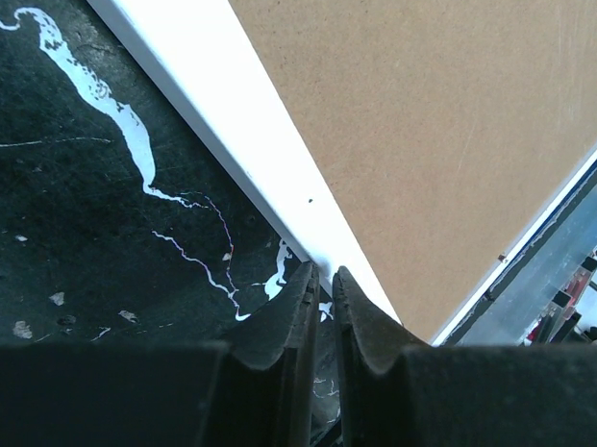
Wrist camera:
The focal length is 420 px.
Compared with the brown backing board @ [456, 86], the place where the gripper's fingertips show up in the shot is lower.
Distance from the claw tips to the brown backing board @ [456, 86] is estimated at 3.5 inches.
